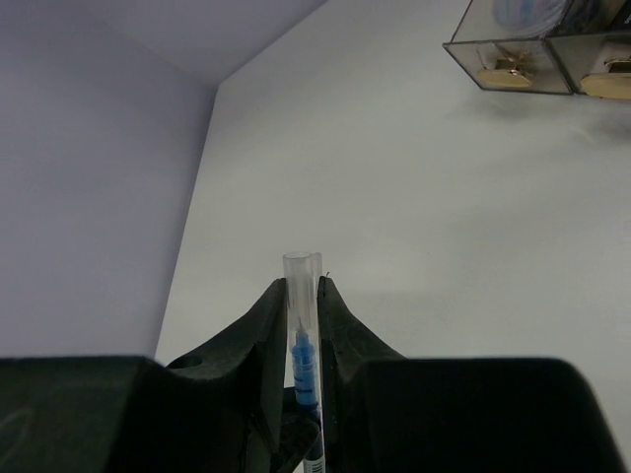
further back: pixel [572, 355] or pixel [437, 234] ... pixel [437, 234]
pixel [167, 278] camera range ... 71.7 centimetres
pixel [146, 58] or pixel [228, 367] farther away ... pixel [146, 58]
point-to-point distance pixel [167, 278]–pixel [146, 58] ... 42.6 centimetres
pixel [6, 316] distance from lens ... 55.1 centimetres
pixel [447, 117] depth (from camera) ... 35.7 centimetres
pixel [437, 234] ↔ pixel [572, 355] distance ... 13.2 centimetres
